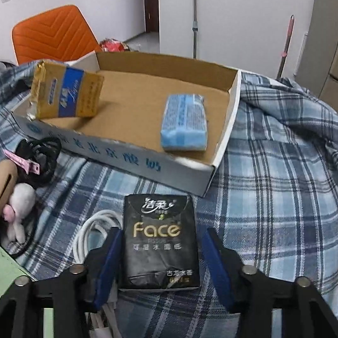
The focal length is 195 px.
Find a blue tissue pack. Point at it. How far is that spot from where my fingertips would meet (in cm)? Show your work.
Where the fingertips would meet: pixel (161, 235), depth ≈ 12.9 cm
Blue tissue pack: pixel (185, 122), depth ≈ 16.9 cm
Ahead = object depth - fingertip depth = 16.9 - 12.9 = 4.0 cm
Right of the fingertips ≈ 2.1 cm
Down from the fingertips ≈ -9.0 cm
Distance = sqrt(ahead^2 + right^2 + down^2) = sqrt(4.0^2 + 2.1^2 + (-9.0)^2) = 10.1 cm
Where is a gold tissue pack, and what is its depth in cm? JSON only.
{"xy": [67, 94], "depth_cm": 16.7}
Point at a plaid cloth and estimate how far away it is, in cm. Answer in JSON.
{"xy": [288, 208], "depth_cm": 14.6}
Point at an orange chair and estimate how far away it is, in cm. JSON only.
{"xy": [53, 34], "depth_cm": 57.7}
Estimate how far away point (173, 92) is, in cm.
24.3
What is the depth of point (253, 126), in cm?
20.8
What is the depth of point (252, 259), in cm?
12.3
